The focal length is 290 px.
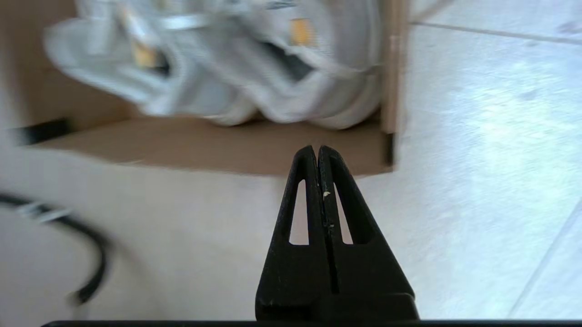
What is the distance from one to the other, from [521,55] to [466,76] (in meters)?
0.036

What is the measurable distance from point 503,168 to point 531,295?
0.419 ft

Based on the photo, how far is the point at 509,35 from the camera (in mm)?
208

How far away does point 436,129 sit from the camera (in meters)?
0.250

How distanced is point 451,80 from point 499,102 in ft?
0.129

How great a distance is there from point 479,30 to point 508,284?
229 millimetres

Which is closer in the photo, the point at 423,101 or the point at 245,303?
the point at 423,101

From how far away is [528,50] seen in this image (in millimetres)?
207

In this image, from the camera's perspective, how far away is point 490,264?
0.270m

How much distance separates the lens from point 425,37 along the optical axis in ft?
0.748

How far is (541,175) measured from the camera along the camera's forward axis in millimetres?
230

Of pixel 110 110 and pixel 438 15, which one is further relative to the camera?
pixel 110 110

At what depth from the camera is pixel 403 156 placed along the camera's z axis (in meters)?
0.270

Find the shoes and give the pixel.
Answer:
(228, 90)

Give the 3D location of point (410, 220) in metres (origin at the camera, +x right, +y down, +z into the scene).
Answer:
(0.116, 0.055, 0.289)

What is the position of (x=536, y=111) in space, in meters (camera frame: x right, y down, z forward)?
(0.183, -0.040, 0.218)

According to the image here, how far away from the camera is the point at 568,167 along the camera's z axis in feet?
0.726

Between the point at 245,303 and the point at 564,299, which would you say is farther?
the point at 245,303
